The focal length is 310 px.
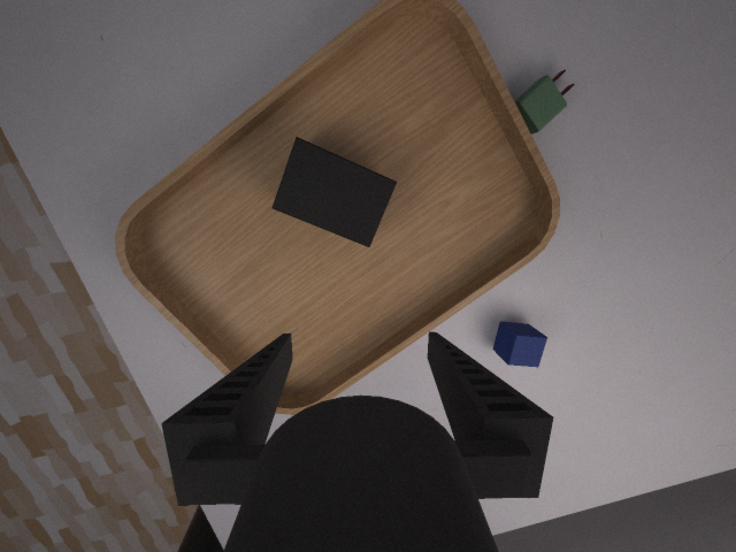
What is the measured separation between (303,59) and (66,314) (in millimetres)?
1242

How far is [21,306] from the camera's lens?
3.238 ft

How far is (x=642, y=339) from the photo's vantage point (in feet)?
1.060

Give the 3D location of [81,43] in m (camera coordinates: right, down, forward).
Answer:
(-0.201, -0.163, 0.218)

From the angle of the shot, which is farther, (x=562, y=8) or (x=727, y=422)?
(x=727, y=422)

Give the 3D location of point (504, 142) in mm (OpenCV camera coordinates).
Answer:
(113, -111, 257)

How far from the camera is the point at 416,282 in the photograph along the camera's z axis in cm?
28.2

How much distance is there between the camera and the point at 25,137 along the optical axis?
230 millimetres

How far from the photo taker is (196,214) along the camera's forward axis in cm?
25.1

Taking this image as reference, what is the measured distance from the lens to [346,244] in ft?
0.878

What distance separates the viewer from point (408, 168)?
256 millimetres

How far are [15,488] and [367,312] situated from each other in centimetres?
174.5

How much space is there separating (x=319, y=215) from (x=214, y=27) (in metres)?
0.156

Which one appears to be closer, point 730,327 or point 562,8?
point 562,8

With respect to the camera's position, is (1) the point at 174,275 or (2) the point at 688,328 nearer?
(1) the point at 174,275

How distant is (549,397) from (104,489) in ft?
5.349

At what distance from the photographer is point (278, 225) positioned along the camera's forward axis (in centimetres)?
25.9
